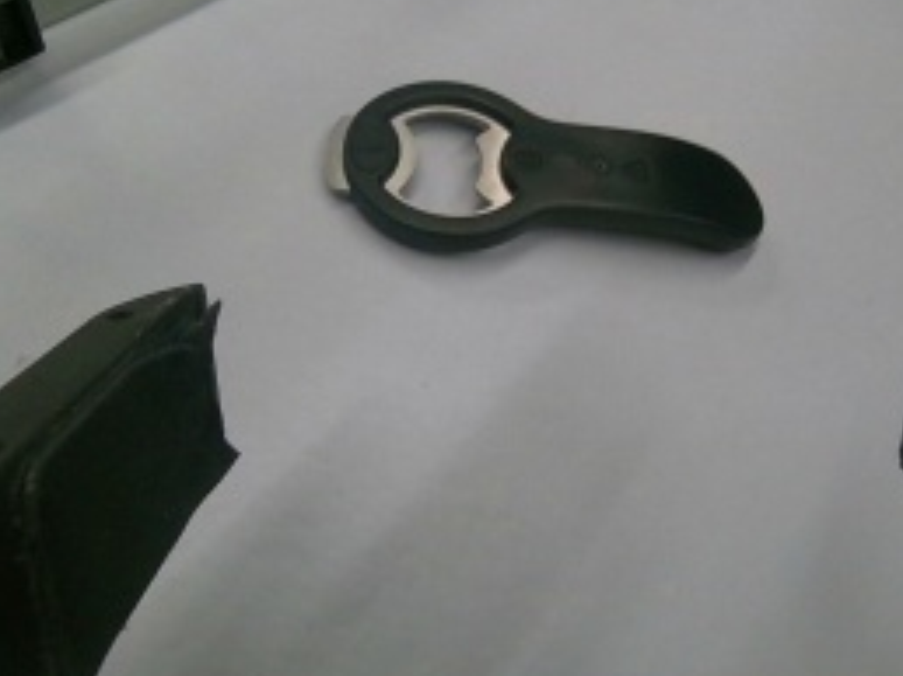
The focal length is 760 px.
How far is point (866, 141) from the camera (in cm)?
21.5
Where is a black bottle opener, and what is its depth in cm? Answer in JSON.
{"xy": [572, 176], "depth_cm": 16.7}
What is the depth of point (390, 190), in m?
0.163
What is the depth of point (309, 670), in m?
0.114
